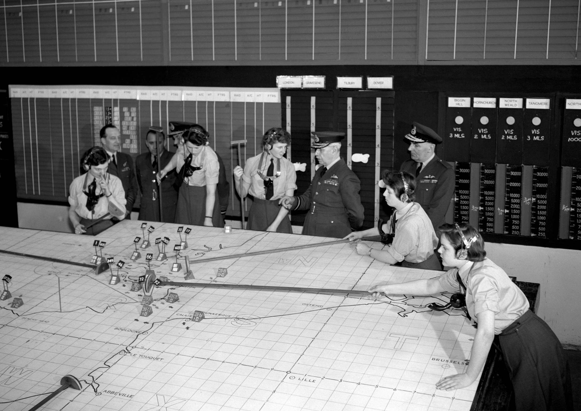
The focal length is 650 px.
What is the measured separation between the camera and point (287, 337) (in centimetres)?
300

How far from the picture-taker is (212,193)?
209 inches

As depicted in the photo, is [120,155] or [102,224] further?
[120,155]

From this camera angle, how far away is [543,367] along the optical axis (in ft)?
9.55

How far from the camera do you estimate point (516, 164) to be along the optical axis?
4949 millimetres

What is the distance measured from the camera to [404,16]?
5148 millimetres

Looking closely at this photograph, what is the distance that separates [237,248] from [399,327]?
5.01 ft

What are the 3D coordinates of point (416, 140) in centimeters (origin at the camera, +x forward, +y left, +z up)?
(476, -93, 47)

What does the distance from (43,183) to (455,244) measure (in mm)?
5061

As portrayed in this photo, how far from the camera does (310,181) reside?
5684mm

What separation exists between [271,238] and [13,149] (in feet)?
12.1

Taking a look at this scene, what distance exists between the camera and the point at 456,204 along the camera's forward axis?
5.14m

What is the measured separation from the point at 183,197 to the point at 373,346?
2.97 meters

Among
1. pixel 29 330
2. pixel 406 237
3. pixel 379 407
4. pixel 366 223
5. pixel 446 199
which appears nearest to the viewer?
pixel 379 407

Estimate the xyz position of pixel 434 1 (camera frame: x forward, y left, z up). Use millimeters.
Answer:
(5031, -1113, 1583)

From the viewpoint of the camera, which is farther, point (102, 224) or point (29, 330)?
point (102, 224)

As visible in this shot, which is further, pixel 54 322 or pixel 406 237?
pixel 406 237

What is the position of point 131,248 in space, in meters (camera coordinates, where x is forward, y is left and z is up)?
(4.36, 1.07, -0.29)

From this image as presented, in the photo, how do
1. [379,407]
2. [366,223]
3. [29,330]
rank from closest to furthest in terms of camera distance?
[379,407], [29,330], [366,223]

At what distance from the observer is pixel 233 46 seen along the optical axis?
5762mm

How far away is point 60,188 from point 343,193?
3296 millimetres

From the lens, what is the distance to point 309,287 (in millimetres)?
3582

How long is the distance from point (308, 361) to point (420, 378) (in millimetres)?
479
